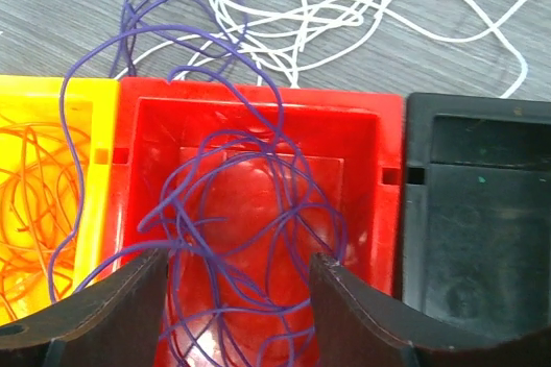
Can you tell if your hand is to the right of the black bin at <488, 236>? Answer yes or no.
Answer:
No
Would 10 cm of travel straight ahead put the fingertips further forward than the black bin at <488, 236>? Answer yes or no.
Answer:
Yes
